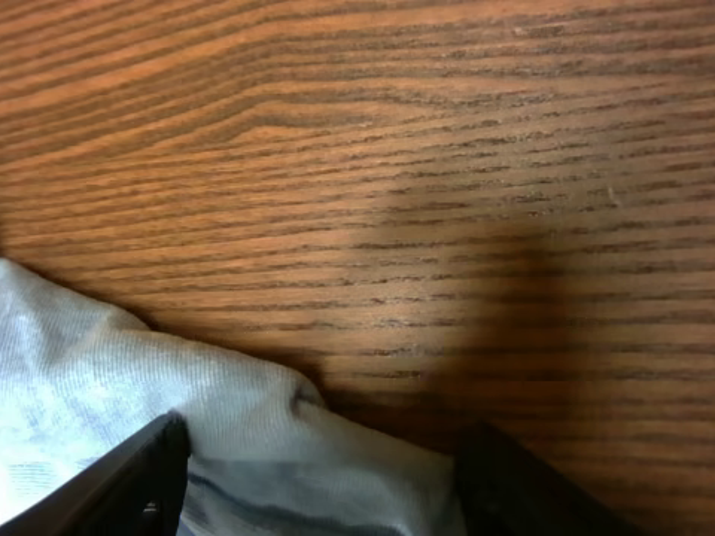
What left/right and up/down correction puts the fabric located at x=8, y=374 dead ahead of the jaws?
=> left 7.1 cm, up 0.3 cm
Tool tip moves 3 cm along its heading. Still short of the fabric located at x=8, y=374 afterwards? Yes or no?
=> no
